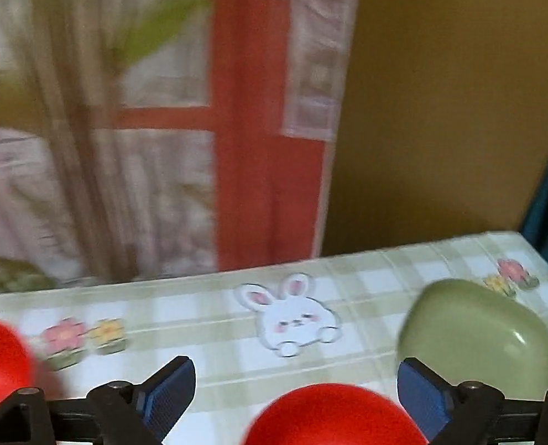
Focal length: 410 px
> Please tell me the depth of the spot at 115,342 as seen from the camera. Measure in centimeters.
32.9 cm
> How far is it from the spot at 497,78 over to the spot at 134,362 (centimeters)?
48.1 cm
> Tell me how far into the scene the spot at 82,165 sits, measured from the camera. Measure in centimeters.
33.7 cm
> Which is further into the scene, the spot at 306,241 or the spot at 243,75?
The spot at 306,241
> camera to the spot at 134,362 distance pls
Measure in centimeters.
31.4 cm
